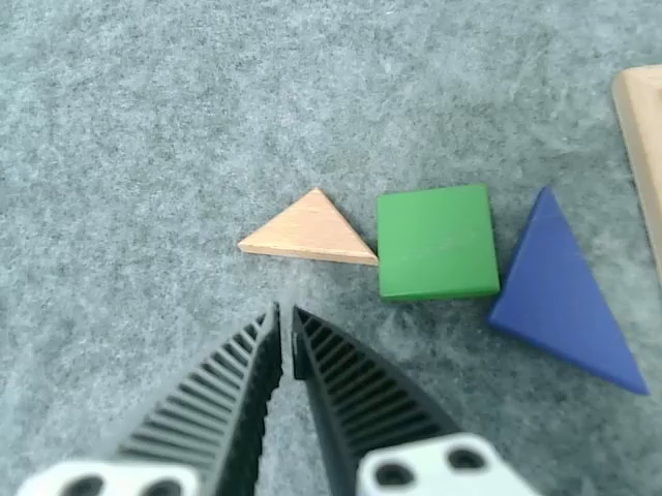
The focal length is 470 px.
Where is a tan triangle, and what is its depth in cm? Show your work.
Position in the image: (308, 230)
Endpoints: (307, 258), (314, 188)
Apparent size = sqrt((314 - 307)**2 + (258 - 188)**2) = 70 px
Real size ~ 2.7 cm
Distance = focal length * real size / apparent size = 470 * 2.7 / 70 = 18.1 cm
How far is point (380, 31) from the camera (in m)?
0.19
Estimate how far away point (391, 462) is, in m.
0.07
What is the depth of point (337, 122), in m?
0.18
